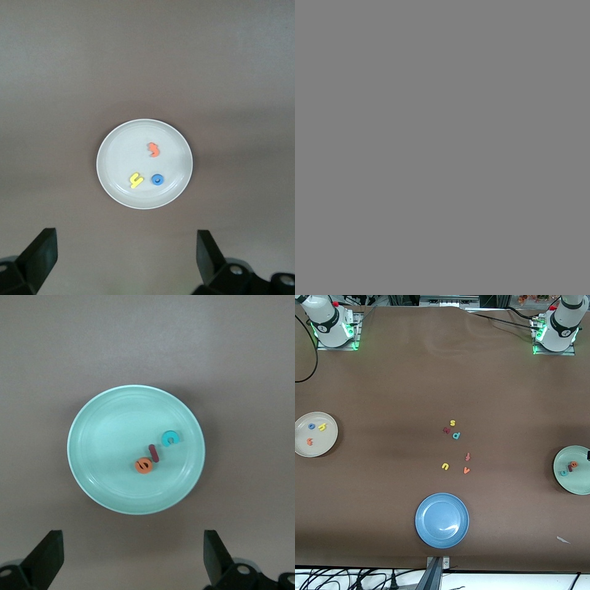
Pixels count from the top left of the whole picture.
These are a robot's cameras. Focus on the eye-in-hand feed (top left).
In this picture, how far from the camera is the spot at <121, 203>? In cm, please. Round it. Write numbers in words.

Fifty-one centimetres

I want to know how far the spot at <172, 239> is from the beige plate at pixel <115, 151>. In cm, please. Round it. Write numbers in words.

Twenty-six centimetres

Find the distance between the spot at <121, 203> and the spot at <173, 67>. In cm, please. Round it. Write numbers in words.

Thirty centimetres

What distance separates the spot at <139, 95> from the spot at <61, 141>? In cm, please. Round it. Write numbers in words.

Nineteen centimetres

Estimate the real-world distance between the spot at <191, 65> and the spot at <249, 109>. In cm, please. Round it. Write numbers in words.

Fifteen centimetres

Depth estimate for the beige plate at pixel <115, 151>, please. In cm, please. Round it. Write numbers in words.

Fifty centimetres

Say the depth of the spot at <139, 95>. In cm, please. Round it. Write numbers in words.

Forty-seven centimetres

